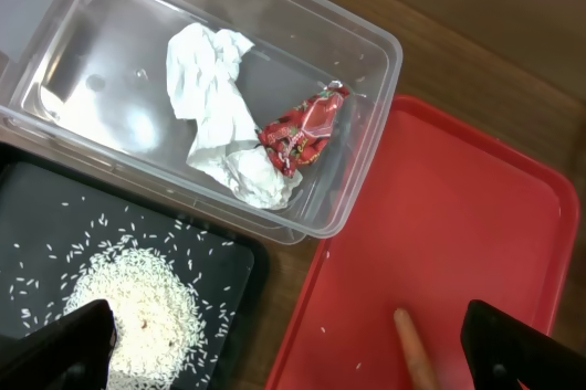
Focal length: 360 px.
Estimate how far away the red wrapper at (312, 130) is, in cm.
37.5
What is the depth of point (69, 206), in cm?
33.1
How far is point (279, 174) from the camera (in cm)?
32.8
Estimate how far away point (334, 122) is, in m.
0.384
